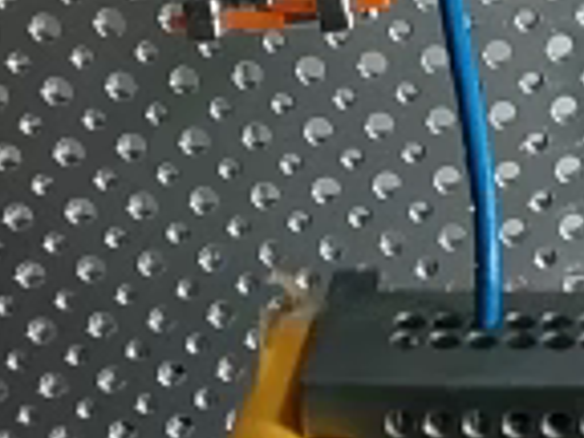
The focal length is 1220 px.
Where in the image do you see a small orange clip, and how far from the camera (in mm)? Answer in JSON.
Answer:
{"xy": [289, 2], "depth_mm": 227}

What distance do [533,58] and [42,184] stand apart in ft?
0.54

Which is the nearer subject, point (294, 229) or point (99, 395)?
point (294, 229)

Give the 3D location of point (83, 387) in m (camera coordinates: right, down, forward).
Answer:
(-0.070, 0.057, 0.435)

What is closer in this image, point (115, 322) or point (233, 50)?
point (233, 50)

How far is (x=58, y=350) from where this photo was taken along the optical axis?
43.2cm

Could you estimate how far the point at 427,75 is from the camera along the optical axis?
385 millimetres

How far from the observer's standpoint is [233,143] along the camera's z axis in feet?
1.32

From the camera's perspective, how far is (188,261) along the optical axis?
0.42 meters

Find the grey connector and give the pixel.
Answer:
(521, 375)

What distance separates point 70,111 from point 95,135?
11mm

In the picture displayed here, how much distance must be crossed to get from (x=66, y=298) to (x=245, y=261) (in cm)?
6.2

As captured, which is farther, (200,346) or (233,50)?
(200,346)

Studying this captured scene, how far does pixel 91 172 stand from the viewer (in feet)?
1.35

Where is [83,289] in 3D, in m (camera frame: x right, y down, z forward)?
(-0.068, 0.023, 0.424)

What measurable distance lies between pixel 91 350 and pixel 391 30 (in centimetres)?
14.9

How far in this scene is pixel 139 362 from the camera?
1.409ft

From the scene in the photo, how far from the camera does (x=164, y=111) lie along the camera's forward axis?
40.6 centimetres

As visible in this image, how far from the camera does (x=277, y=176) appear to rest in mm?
403
